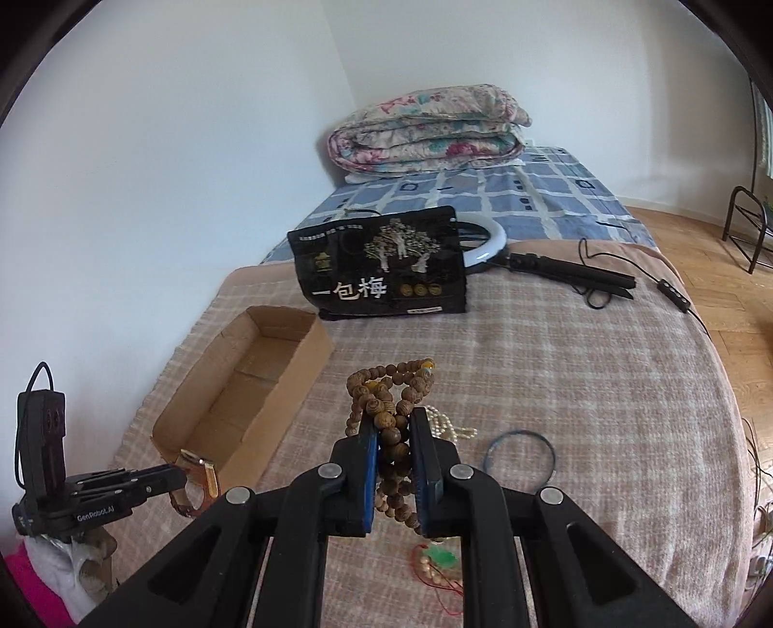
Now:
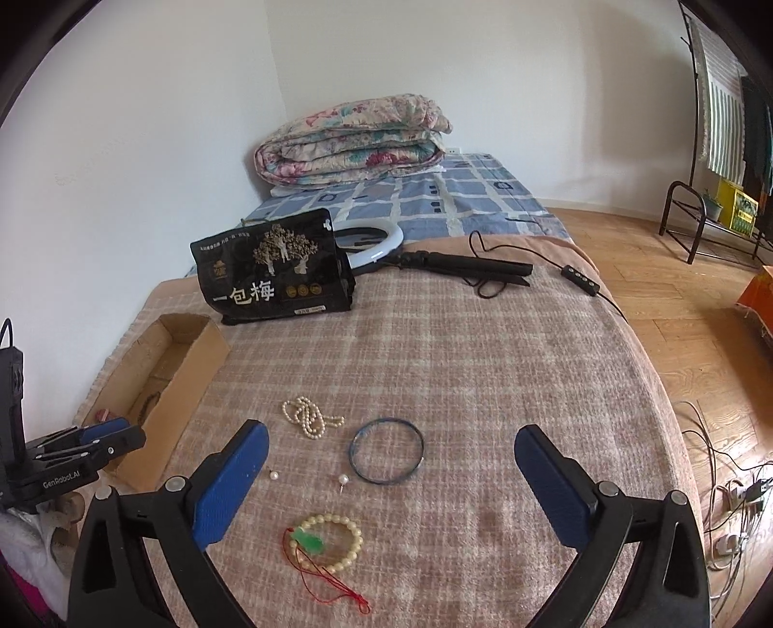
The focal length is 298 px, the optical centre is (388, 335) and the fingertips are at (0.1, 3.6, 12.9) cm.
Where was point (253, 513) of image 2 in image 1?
[378, 529]
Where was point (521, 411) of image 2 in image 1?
[634, 427]
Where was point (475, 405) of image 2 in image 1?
[597, 419]
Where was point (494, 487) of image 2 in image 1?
[613, 499]
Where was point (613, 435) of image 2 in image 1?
[702, 452]
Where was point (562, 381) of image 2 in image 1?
[666, 398]
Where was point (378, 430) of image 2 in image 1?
[510, 442]
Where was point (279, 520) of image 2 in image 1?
[408, 535]
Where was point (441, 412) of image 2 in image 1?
[569, 425]
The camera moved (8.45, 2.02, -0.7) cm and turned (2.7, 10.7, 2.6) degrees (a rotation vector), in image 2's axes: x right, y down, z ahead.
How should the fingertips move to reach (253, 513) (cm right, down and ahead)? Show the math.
Same point in image 1: (378, 529)
Lens distortion: too large to triangulate
Estimated depth: about 22.4 cm
Right of the camera: about -12.8 cm
Down from the camera: about 16.8 cm
Offset = (right, down, depth) - fingertips = (-12.8, 16.8, 22.4) - (0.1, 3.6, 12.9) = (-12.9, 13.2, 9.5) cm
Between the fingers? no
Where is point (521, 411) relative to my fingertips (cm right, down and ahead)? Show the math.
Same point in image 1: (634, 427)
Lens distortion: too large to triangulate
Estimated depth: about 26.6 cm
Right of the camera: about 13.0 cm
Down from the camera: about 7.5 cm
Offset = (right, down, depth) - fingertips = (13.0, 7.5, 26.6) - (0.1, 3.6, 12.9) = (12.9, 3.9, 13.7) cm
Between the fingers? no
